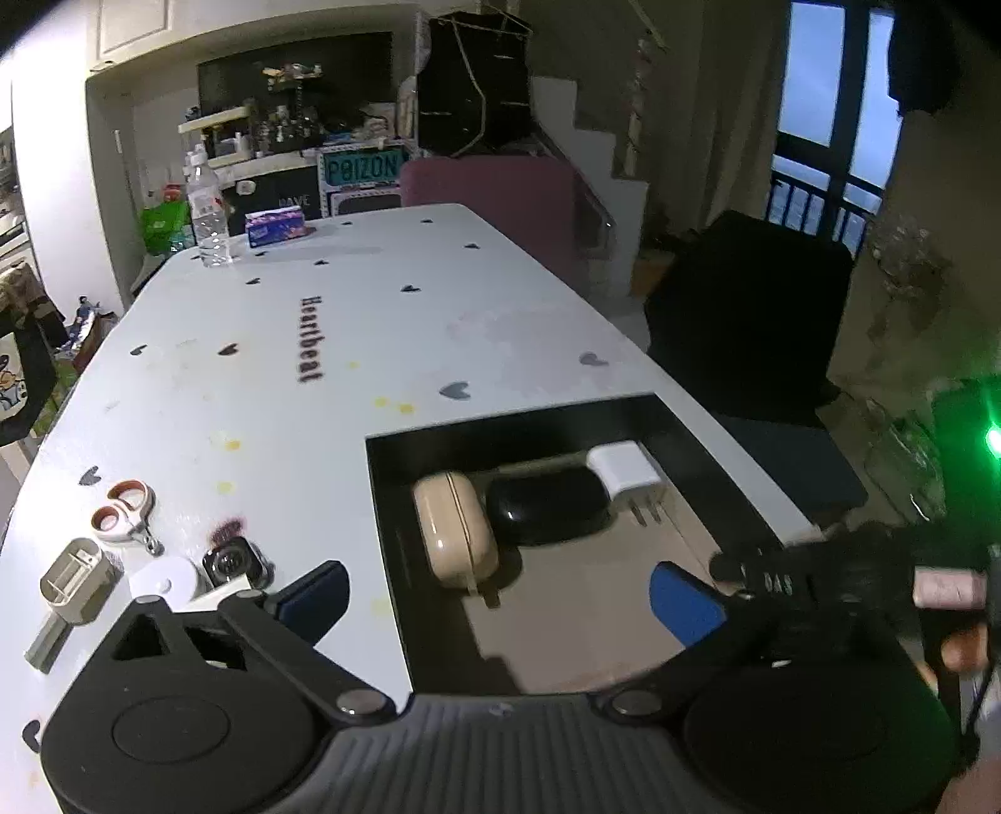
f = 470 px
Is it false that the smartwatch sits right of the photo's centre?
yes
Sweeping your eyes right to left across the picture, which one do you see second, the smartwatch or the white charger plug?
the smartwatch
If both were identical tools, which would look smaller to this wrist camera, the smartwatch or the tissue pack?
the tissue pack
If a robot asked for the item further right, in the camera's view, chose wrongly, which did it take, the tissue pack or the white charger plug?
the tissue pack
